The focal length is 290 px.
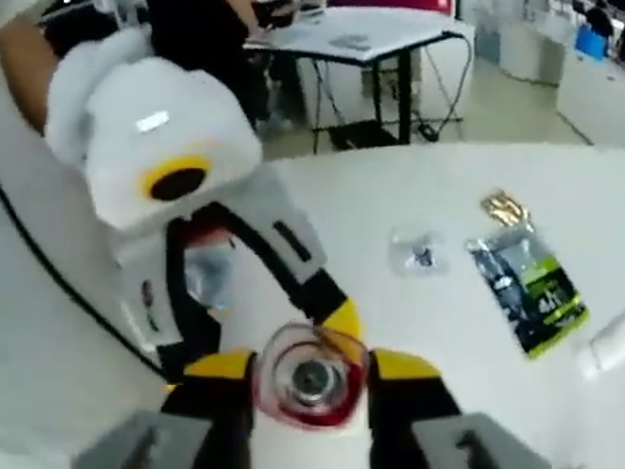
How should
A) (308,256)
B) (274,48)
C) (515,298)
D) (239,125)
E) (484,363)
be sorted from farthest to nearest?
(274,48) → (515,298) → (484,363) → (308,256) → (239,125)

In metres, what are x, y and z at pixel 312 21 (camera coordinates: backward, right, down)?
(-0.507, 0.002, -0.479)

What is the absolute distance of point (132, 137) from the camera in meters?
0.070

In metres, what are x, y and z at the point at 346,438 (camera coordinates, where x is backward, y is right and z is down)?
(-0.197, 0.029, 0.175)

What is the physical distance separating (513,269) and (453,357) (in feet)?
0.430

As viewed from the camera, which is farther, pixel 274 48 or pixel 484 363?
pixel 274 48

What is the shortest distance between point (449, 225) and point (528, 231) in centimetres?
11.8

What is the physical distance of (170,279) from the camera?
129 millimetres

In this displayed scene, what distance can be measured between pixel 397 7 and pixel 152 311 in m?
0.610

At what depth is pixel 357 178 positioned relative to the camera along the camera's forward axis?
40.7 cm

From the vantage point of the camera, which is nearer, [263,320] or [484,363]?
[484,363]

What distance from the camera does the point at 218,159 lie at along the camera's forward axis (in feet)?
0.304

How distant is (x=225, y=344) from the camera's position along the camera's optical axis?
0.889 ft

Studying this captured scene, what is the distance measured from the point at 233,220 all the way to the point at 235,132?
0.206ft

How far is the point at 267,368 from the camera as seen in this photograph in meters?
0.095

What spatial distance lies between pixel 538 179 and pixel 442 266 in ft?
0.881

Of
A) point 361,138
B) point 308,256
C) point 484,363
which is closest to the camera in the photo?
point 308,256

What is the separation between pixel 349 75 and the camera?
1601 mm

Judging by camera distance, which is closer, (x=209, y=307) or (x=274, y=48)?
(x=209, y=307)

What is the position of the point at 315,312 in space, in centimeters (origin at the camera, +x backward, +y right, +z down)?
(-14.3, 0.1, 4.0)

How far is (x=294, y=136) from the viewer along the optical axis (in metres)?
1.947

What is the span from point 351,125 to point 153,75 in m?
1.893

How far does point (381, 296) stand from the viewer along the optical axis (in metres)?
0.283
